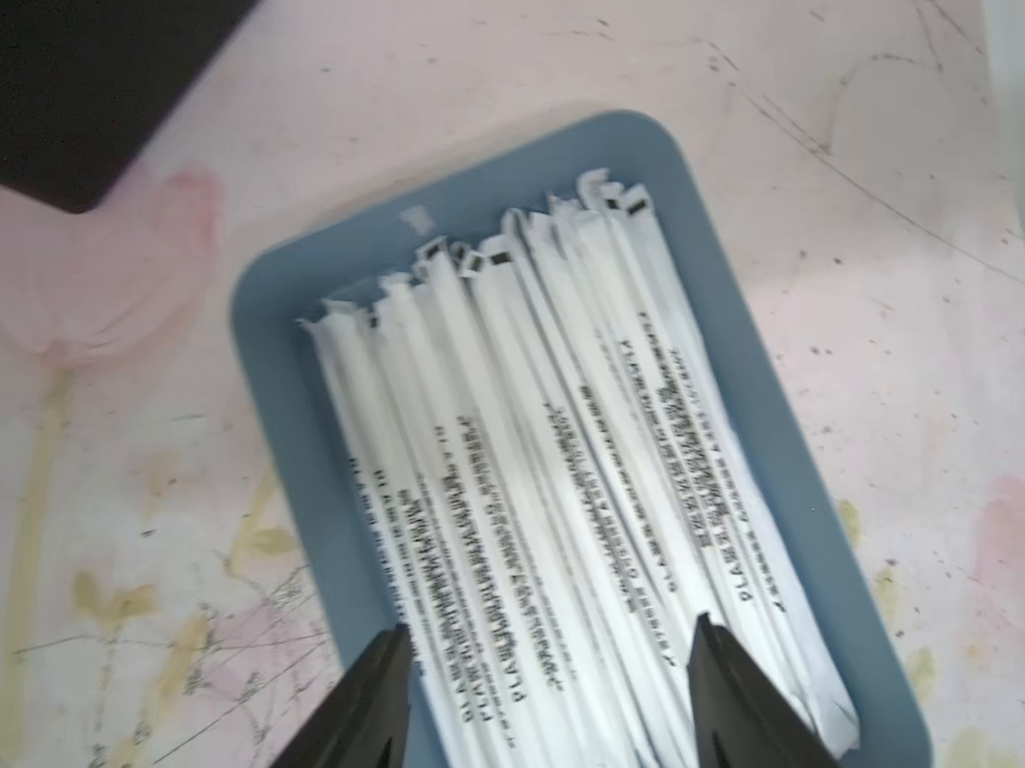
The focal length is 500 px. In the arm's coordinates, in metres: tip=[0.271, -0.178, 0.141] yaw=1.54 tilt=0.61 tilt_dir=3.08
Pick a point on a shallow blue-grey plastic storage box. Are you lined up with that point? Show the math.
Shallow blue-grey plastic storage box: pixel (327, 262)
Where the gripper would land if lowered straight down: (549, 547)
Offset right in the picture ≈ -0.099 m
Offset up in the picture ≈ 0.116 m
Picture right, in the arm's axes = (cos(yaw), sin(yaw)) = (cos(1.54), sin(1.54)) = (0.031, 1.000)
Picture up, in the arm's axes = (-sin(yaw), cos(yaw)) = (-1.000, 0.031)
Move = offset right * picture right + offset up * picture up = -0.099 * (0.031, 1.000) + 0.116 * (-1.000, 0.031) = (-0.119, -0.095) m
Target = tip + move = (0.271, -0.178) + (-0.119, -0.095) = (0.152, -0.273) m
Distance to move = sqrt((-0.119)^2 + (-0.095)^2) = 0.152 m
Lined up (within 0.02 m)? 0.152 >= 0.02, so no
